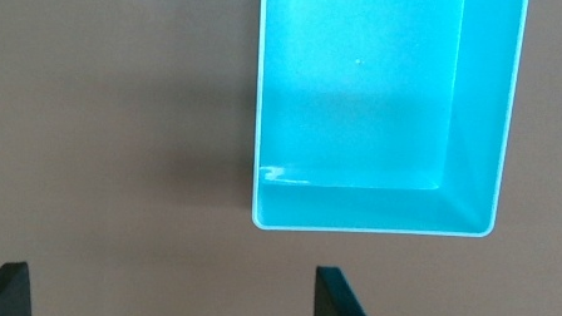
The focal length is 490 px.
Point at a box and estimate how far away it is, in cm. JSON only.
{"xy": [498, 52], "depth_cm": 46.7}
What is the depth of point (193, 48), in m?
0.56
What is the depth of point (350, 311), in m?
0.12
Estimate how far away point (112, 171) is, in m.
0.59
